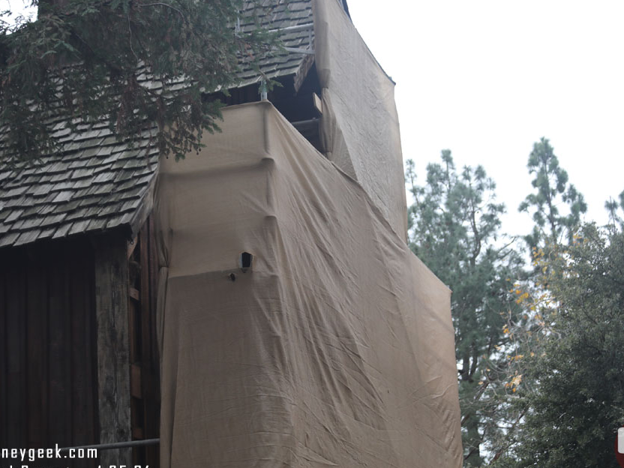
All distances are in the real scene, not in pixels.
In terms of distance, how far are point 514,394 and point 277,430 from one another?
41.9ft

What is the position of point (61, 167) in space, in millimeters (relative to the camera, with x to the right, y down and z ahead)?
(-2345, -622, 7547)

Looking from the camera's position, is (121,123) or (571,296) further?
(571,296)

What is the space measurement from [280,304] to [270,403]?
0.68 metres

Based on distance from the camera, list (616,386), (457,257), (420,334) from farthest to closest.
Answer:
1. (457,257)
2. (616,386)
3. (420,334)

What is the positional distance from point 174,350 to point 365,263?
2084 millimetres

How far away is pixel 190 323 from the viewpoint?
5.46 metres

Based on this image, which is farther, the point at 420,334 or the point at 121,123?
the point at 420,334

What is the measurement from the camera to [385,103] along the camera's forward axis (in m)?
10.1

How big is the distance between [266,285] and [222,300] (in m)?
0.32

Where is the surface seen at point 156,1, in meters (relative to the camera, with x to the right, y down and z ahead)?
(-1.05, -1.57, 5.44)

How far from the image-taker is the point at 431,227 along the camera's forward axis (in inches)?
908

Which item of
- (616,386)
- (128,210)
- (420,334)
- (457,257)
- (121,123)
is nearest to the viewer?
(121,123)

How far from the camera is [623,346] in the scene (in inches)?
481

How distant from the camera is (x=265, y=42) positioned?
594cm

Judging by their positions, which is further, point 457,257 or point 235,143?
point 457,257

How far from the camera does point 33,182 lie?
7.49 m

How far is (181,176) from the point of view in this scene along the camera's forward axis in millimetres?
5964

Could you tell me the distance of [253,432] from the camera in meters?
5.07

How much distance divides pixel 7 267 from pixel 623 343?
29.8 ft

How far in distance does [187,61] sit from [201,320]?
1.77 m

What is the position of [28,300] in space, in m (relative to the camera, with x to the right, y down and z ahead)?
(-2.51, 0.59, 7.12)

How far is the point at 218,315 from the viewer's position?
5412mm
